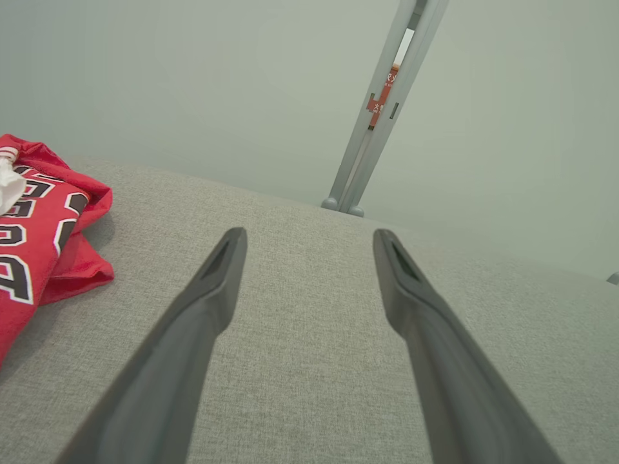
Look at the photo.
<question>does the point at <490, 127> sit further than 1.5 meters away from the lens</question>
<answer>no</answer>
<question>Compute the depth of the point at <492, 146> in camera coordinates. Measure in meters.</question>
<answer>The point at <492, 146> sits about 0.727 meters away.</answer>
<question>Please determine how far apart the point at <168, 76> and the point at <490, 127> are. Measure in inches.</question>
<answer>About 27.6 inches apart.</answer>
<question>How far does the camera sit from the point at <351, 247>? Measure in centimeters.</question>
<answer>It's roughly 38.3 centimeters from the lens.</answer>
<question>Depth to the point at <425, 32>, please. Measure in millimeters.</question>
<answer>The point at <425, 32> sits about 595 millimeters away.</answer>
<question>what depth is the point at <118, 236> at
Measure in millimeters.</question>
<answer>Its depth is about 284 millimeters.</answer>
